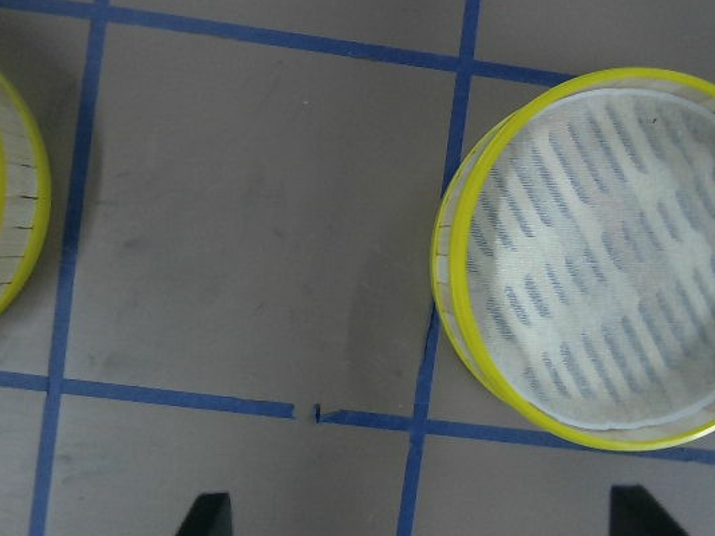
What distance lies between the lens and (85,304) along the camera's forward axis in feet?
1.321

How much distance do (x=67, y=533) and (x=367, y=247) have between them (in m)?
0.271

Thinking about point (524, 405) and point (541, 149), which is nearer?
point (524, 405)

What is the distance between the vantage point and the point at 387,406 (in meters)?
0.412

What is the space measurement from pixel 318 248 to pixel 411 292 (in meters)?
0.069

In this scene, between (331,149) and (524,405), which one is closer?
(524,405)

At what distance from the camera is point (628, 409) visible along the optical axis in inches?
15.66

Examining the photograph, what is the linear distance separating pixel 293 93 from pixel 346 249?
107mm

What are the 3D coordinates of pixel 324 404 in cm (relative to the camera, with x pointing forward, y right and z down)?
(41.0, -2.2, 9.0)

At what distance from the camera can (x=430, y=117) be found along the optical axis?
1.338 feet

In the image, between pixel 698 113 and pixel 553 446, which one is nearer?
pixel 698 113

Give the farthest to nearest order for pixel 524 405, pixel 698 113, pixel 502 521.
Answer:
pixel 502 521 > pixel 698 113 > pixel 524 405

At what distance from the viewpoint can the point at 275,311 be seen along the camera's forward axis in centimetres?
40.7

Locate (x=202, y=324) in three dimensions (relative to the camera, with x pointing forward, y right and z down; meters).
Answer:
(0.406, -0.101, 0.037)

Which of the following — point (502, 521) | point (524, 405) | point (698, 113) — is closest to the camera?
point (524, 405)

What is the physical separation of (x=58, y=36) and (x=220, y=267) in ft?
0.581

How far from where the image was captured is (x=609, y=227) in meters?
0.396

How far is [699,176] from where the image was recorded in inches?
15.58

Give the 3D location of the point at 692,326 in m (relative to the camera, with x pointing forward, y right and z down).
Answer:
(0.401, 0.221, 0.038)

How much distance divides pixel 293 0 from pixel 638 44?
0.232m

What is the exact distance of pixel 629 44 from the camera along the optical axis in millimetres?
412

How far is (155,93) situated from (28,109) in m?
0.080

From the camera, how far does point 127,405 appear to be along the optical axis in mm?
406
